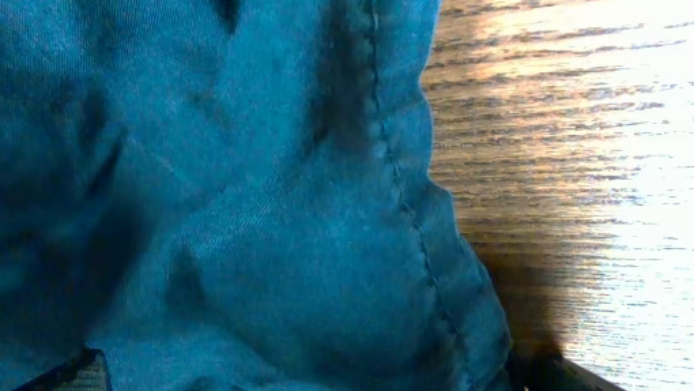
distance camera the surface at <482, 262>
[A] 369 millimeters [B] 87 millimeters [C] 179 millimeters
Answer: [B]
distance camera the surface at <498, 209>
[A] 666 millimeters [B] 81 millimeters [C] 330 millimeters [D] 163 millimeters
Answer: [B]
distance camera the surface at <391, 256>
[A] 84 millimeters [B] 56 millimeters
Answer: [A]
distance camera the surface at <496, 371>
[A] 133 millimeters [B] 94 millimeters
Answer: [B]
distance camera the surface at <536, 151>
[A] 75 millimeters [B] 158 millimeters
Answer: [A]
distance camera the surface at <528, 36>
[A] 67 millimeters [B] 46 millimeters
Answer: [A]
